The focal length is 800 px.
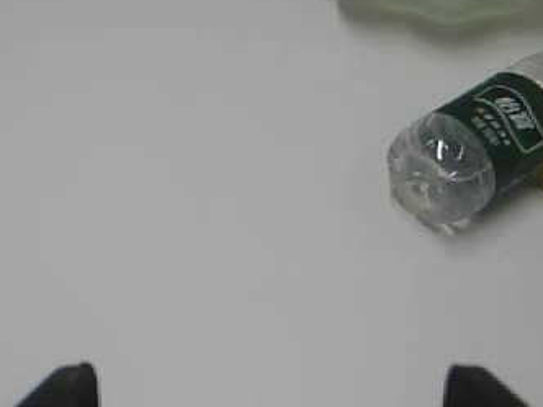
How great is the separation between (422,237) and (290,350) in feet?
0.33

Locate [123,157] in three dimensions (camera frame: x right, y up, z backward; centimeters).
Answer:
(-9.1, 2.8, -49.3)

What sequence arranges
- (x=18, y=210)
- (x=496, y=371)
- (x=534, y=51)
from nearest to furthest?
(x=496, y=371) → (x=18, y=210) → (x=534, y=51)

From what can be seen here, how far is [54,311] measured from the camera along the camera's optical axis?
41.7 centimetres

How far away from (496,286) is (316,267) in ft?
0.30

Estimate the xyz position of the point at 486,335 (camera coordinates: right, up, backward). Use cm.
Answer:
(10.6, -6.5, -39.9)

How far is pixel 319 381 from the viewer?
38.5 centimetres

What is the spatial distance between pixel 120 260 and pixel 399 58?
240 millimetres

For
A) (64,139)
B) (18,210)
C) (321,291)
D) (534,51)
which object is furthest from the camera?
(534,51)

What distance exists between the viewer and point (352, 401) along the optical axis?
37.8 cm

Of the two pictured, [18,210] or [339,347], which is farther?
[18,210]

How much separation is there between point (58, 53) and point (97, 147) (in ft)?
0.35

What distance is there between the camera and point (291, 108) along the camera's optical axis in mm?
517

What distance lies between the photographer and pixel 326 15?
0.58 metres

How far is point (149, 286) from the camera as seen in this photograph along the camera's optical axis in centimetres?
42.6

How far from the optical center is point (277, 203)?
0.46 m

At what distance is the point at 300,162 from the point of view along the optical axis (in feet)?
1.59

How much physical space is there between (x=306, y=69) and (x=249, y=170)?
0.10 meters

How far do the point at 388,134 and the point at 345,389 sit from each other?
17.8 cm

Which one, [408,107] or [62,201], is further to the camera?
[408,107]

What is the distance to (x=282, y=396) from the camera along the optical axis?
38.0 centimetres

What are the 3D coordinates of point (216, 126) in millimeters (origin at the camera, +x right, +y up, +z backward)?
(-35, 49, -509)

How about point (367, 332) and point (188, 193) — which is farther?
point (188, 193)
